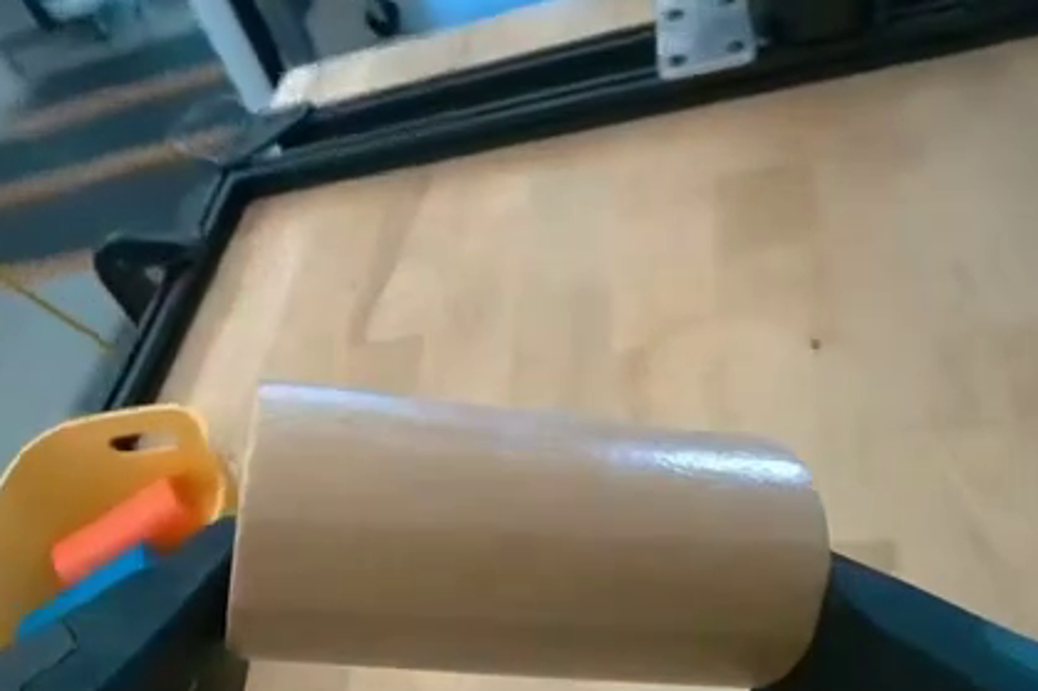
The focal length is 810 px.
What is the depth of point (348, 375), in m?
0.41
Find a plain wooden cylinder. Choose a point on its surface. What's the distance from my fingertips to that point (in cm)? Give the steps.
Where the fingertips would meet: pixel (496, 569), depth ~ 11.0 cm
Plain wooden cylinder: pixel (479, 541), depth ~ 7.8 cm
Forward = object depth - fingertip depth = 7.8 - 11.0 = -3.2 cm
Right of the fingertips ~ -0.5 cm
Down from the fingertips ~ -0.8 cm
Total distance = sqrt(forward**2 + right**2 + down**2) = sqrt((-3.2)**2 + (-0.5)**2 + (-0.8)**2) = 3.3 cm
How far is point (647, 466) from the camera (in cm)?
8.5
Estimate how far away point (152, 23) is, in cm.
371.3
